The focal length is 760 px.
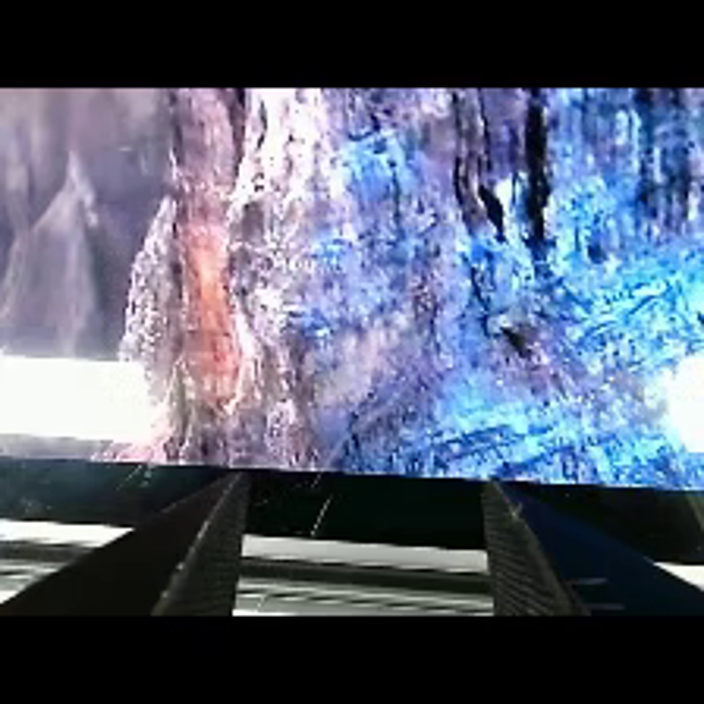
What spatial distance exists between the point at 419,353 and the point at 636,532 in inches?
5.45

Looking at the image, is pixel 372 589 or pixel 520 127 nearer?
pixel 520 127

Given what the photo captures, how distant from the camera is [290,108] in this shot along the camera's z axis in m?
0.300

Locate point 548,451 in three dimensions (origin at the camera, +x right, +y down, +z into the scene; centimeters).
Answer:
(9.6, 3.7, 33.2)

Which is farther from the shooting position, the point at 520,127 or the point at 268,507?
the point at 268,507

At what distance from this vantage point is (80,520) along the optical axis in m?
0.404

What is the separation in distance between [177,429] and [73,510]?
86 millimetres

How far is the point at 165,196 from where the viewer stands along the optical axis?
0.324 meters

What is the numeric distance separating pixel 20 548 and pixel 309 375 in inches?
8.19

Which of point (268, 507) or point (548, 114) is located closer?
point (548, 114)

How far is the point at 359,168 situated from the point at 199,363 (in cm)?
11.7

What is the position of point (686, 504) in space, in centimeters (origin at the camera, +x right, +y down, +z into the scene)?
(16.3, 6.3, 34.4)

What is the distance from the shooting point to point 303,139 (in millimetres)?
303

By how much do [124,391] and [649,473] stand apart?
244 mm

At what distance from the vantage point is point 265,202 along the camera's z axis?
1.032ft

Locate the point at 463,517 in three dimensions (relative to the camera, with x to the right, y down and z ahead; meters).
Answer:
(0.065, 0.074, 0.370)

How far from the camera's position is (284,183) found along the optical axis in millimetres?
310

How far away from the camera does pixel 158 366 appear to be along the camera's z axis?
1.163ft

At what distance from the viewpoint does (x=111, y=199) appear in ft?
1.083

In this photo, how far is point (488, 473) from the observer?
0.344 metres

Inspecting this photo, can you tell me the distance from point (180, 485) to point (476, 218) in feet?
0.655
